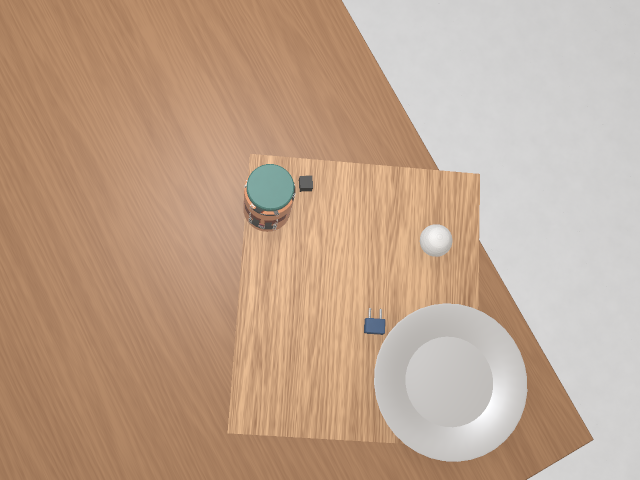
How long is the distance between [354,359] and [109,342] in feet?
1.354

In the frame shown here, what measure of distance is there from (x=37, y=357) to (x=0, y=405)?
94 mm

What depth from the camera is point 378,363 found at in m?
1.441

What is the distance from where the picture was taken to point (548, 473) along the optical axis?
2.267 metres

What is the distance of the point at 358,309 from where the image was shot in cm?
147.5

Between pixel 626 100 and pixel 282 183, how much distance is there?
1560mm

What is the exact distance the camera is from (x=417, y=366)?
1.459 m

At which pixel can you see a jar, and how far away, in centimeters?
[268, 197], 135.5 centimeters

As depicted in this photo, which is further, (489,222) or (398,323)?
(489,222)

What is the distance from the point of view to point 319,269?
148.4cm

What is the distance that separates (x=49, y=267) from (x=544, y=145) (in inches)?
61.15

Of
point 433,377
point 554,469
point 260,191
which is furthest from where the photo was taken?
point 554,469

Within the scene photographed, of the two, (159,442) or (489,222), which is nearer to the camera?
(159,442)

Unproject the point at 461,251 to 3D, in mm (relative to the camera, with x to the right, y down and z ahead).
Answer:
(252, 20, 1517)

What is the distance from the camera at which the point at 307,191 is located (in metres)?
1.513

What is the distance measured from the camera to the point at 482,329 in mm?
1477

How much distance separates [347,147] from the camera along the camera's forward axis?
1.543 meters

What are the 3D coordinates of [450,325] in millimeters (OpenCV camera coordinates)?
(226, 148, 1475)

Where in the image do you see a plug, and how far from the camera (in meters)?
[374,324], 1.453 meters
